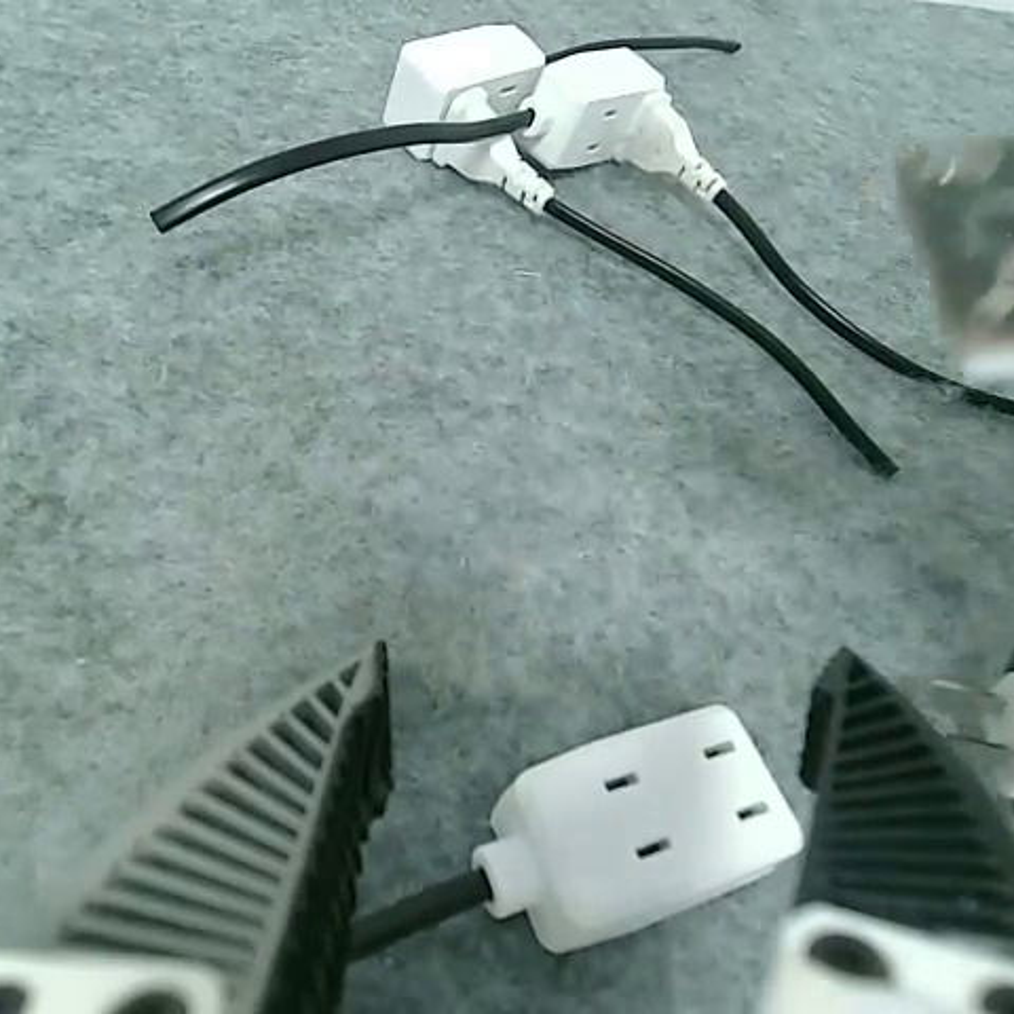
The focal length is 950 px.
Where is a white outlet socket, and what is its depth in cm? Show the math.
Pixel: (649, 831)
Endpoints: (475, 892), (770, 772)
Apparent span = √((770 − 475)² + (892 − 772)²) = 318 px
Real span ≈ 5.9 cm
Distance = focal length × real span ÷ apparent span = 950 × 5.9 ÷ 318 = 17.6 cm
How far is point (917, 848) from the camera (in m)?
0.085
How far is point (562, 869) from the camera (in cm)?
15.7
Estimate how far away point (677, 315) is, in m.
0.286
